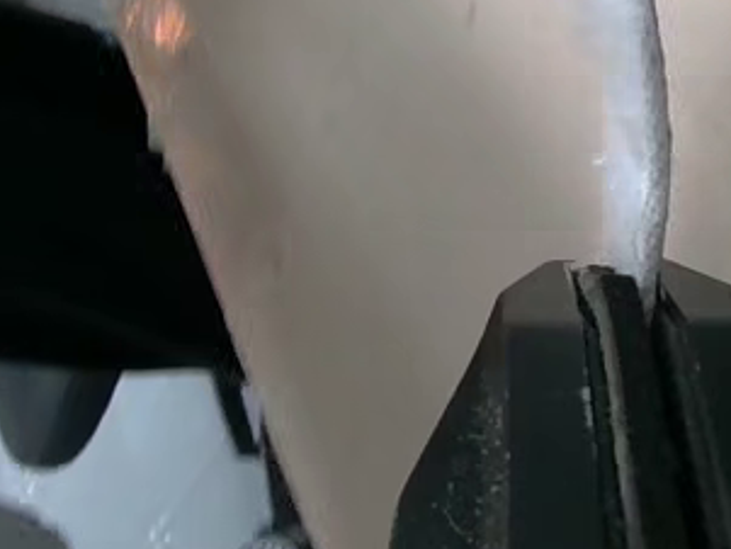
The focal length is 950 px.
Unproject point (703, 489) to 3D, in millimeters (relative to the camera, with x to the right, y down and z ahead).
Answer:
(22, 14, 60)

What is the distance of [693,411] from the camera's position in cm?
6.4

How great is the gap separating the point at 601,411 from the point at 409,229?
11.4 centimetres

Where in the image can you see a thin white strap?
(632, 95)

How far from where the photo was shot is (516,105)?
0.159 metres

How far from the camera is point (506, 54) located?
163 mm

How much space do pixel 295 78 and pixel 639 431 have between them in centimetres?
16.7

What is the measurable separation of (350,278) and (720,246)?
3.25 inches

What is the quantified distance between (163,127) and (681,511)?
0.218m

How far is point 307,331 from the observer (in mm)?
196

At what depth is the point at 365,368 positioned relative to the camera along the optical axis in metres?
0.180

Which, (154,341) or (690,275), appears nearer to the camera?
(690,275)

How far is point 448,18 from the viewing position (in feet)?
0.588

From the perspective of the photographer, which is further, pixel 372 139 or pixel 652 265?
pixel 372 139

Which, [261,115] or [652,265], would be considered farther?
[261,115]

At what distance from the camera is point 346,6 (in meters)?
0.208

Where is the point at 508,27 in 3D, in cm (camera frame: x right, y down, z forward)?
(2.5, -4.3, 16.3)

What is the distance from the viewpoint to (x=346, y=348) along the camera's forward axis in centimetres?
18.6
